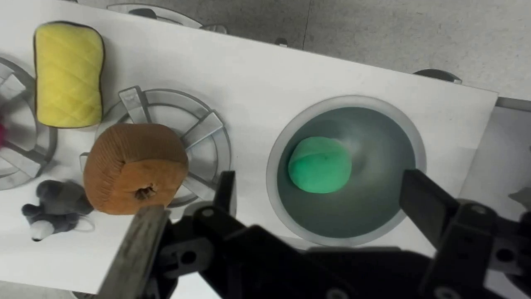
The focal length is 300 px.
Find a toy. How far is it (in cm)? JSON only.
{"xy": [320, 165], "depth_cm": 30.4}
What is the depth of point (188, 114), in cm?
28.3
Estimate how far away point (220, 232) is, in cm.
10.2
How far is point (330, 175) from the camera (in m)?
0.31
